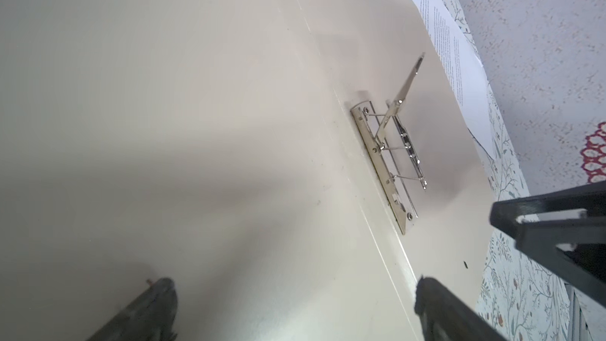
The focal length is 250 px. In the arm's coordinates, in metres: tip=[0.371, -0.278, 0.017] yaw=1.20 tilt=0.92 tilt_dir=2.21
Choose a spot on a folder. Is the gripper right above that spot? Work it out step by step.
Folder: pixel (192, 111)
Spot straight below the gripper: (266, 284)
Error right in the picture ≈ -0.037 m
Error up in the picture ≈ 0.068 m
Picture right, in the arm's axes = (cos(yaw), sin(yaw)) = (cos(1.20), sin(1.20)) = (0.362, 0.932)
Picture up, in the arm's axes = (-sin(yaw), cos(yaw)) = (-0.932, 0.362)
Move = error right * picture right + error up * picture up = -0.037 * (0.362, 0.932) + 0.068 * (-0.932, 0.362) = (-0.077, -0.010) m
Target = tip + move = (0.371, -0.278) + (-0.077, -0.010) = (0.294, -0.288) m
Length of the move = sqrt((-0.077)^2 + (-0.010)^2) = 0.078 m
Lined up (within 0.02 m)? 0.078 >= 0.02, so no
